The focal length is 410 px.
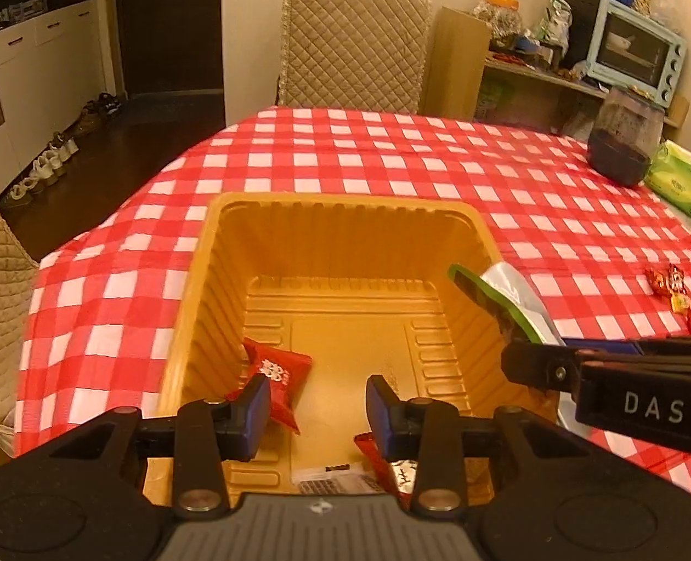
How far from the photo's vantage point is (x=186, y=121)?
92.43 inches

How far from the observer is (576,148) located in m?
0.672

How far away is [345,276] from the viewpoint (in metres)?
0.340

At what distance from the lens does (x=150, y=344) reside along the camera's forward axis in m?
0.271

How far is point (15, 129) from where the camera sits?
1501mm

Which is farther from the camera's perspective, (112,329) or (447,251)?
(447,251)

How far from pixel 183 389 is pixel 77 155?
96.77 inches

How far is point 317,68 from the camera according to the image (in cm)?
107.4

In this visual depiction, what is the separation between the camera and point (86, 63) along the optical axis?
6.868 ft

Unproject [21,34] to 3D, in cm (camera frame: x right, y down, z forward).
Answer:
(-167.1, -131.3, 132.9)

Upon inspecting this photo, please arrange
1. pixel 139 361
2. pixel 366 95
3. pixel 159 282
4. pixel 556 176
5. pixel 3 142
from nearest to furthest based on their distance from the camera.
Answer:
pixel 139 361 → pixel 159 282 → pixel 556 176 → pixel 366 95 → pixel 3 142

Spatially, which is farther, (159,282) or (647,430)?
(159,282)

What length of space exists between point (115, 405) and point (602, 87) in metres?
1.475

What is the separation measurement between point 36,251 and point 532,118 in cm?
211.7

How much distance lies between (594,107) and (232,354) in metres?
1.451

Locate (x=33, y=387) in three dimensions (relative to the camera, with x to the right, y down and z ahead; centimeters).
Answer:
(-25.5, 8.9, 25.6)

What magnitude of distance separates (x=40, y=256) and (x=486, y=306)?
5.815 ft

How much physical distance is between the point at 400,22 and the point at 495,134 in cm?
63.3

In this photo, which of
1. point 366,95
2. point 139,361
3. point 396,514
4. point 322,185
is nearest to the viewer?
point 396,514

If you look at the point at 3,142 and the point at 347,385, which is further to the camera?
the point at 3,142

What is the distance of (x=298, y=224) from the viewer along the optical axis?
313mm

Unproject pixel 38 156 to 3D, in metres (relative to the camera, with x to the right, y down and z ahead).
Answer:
(-1.733, -0.717, 1.760)

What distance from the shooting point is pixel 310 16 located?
3.180ft
